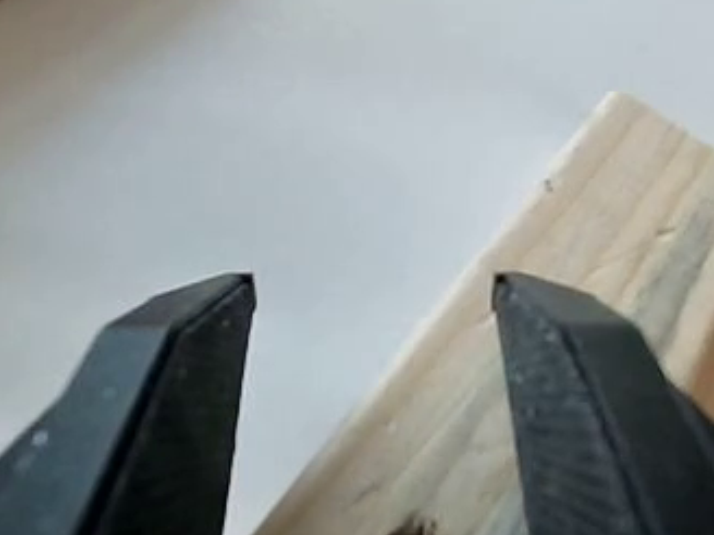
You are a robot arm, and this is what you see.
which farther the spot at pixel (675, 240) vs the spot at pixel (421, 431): the spot at pixel (675, 240)
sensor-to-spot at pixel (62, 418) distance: 2.6 inches
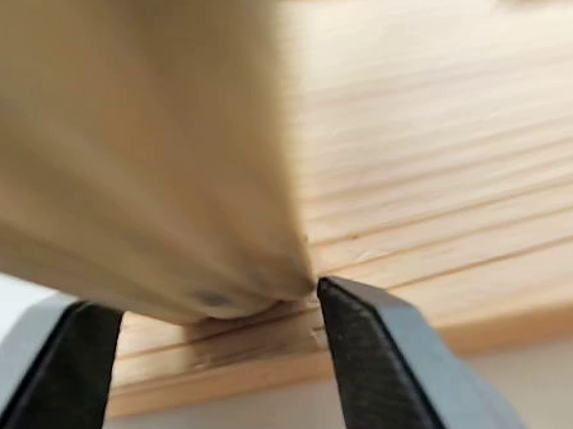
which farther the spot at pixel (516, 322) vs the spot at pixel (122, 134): the spot at pixel (516, 322)
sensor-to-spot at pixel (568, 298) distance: 4.0 inches
